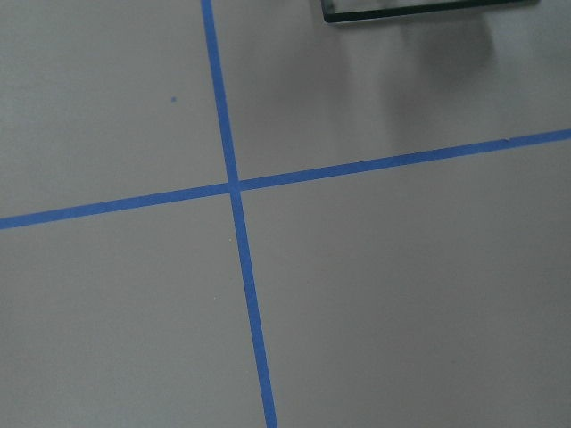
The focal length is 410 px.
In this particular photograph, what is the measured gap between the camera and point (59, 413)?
375 millimetres

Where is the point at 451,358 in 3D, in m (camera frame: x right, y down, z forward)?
(0.157, 0.134, 0.389)

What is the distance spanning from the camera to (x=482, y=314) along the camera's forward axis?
0.39m

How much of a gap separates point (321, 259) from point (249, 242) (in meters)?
0.07

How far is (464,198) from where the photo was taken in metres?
0.40

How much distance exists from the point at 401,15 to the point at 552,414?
409mm

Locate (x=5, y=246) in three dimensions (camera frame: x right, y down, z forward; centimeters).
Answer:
(-25.9, 2.9, 38.2)

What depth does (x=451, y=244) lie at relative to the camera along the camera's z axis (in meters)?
0.40

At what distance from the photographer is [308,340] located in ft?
1.27

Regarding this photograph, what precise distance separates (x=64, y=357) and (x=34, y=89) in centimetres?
25.2

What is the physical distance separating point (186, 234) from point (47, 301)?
140 millimetres

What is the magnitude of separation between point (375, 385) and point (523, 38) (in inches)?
14.51

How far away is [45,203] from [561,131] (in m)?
0.50

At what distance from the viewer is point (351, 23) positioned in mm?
404

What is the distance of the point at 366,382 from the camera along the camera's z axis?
386 mm

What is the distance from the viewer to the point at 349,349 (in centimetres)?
38.7

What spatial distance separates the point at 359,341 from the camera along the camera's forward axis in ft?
1.27

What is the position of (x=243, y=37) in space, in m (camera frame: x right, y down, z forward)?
(-0.041, -0.172, 0.400)

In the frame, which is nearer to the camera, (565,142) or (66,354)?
(66,354)
